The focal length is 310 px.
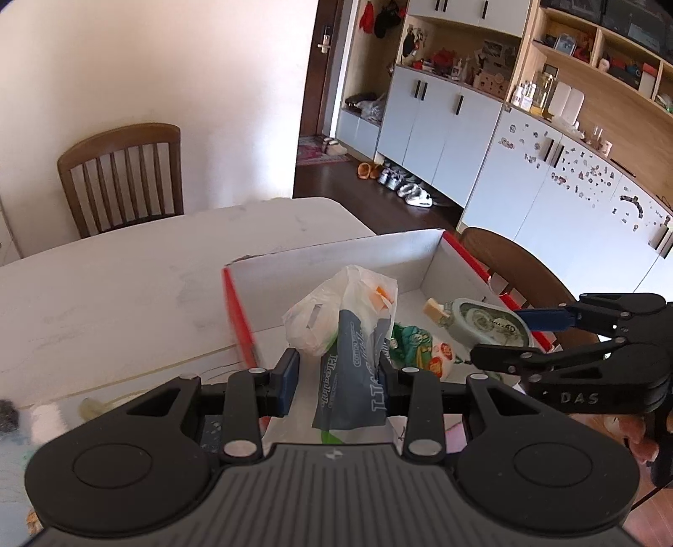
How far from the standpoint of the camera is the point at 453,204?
216.4 cm

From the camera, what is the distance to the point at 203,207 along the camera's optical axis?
1.217 m

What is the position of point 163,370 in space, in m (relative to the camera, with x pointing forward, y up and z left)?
(0.299, -0.097, 0.189)

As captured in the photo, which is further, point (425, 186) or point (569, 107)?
point (425, 186)

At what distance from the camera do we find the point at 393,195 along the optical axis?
2367 mm

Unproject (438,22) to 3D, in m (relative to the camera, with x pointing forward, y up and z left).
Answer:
(1.642, 1.935, -0.778)

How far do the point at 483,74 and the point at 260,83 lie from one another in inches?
62.67

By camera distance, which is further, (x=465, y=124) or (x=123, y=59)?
(x=465, y=124)

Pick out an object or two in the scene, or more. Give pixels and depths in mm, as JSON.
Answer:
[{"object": "red box", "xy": [238, 312], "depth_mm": 246}, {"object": "crumpled plastic bag", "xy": [349, 333], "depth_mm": 119}, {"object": "white oval table", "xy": [126, 290], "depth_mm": 364}, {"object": "green packet", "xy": [414, 341], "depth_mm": 340}]

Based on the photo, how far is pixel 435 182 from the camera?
2.104m

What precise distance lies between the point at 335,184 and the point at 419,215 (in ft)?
2.278

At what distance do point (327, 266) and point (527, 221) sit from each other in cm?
173.5

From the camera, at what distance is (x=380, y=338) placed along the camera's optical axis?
12.2 cm

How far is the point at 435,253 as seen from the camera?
1.364ft

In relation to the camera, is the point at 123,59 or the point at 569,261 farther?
the point at 569,261

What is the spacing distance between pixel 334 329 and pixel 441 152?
219.2 centimetres

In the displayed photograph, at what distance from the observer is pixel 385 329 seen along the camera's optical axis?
0.125 meters

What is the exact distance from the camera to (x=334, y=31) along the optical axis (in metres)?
2.231
